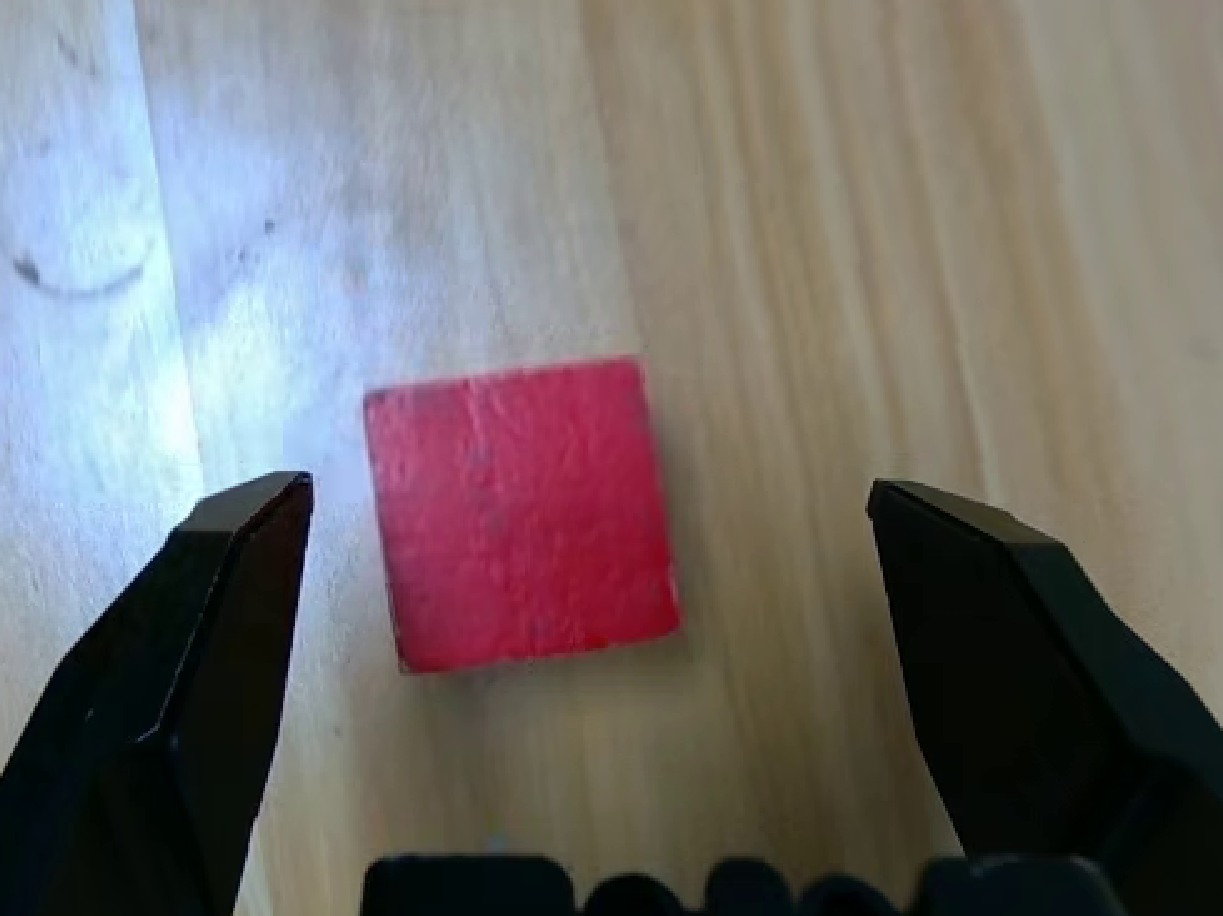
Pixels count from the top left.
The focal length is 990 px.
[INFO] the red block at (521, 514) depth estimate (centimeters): 13.7
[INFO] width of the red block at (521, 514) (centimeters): 4.0
